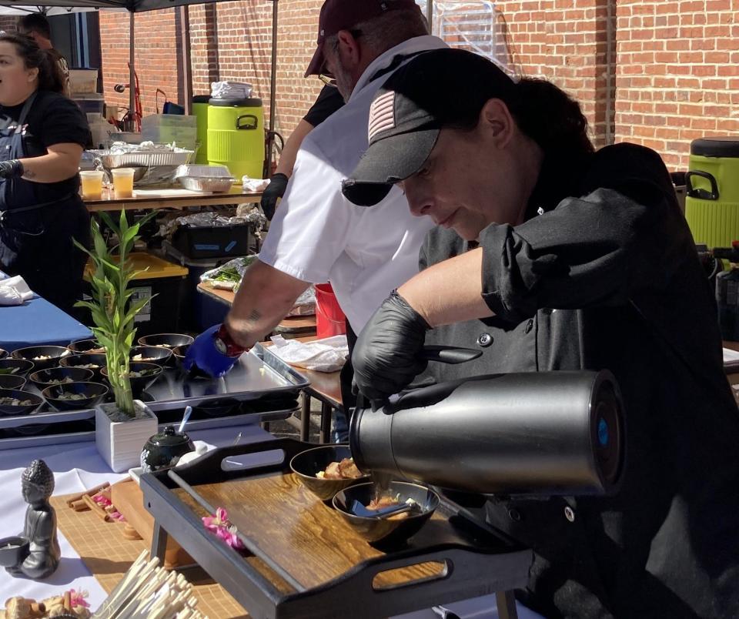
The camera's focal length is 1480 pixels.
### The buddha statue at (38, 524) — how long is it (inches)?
6.8 in.

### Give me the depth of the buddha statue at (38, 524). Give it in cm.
216.8 cm.

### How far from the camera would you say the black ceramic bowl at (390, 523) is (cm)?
185.5 cm.

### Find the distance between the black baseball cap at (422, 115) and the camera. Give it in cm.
189.4 cm.

